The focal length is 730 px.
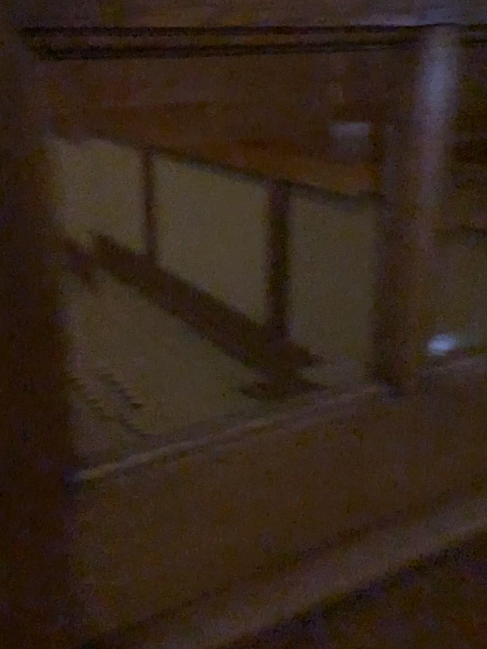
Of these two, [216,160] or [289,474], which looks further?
[216,160]

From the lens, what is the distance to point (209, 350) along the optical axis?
343cm

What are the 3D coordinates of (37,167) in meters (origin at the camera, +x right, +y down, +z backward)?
(-0.13, -0.10, -0.45)

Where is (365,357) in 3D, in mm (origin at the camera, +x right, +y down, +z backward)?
(127, 34, -772)

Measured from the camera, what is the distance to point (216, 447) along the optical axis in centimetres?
65

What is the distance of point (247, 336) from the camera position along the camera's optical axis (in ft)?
10.3

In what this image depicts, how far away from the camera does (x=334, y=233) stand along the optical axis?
2.53m

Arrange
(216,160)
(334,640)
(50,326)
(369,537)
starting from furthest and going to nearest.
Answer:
(216,160), (334,640), (369,537), (50,326)

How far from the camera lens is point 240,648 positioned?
79 cm

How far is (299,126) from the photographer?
2.51 metres

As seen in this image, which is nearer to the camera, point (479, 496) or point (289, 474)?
point (289, 474)

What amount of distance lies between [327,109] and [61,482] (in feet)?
6.61

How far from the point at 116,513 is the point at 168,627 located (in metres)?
0.14

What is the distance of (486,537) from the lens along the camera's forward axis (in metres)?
0.87

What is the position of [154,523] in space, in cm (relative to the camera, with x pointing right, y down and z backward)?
(-8, 17, -64)

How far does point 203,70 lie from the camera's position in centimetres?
300

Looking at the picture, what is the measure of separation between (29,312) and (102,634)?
1.08 feet

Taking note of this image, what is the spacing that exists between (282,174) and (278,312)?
0.56m

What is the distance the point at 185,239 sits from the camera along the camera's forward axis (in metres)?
3.41

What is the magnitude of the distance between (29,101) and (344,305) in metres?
2.18

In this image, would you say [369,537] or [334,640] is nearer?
[369,537]

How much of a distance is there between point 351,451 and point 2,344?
42 centimetres

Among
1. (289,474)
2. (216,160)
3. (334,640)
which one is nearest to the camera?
(289,474)
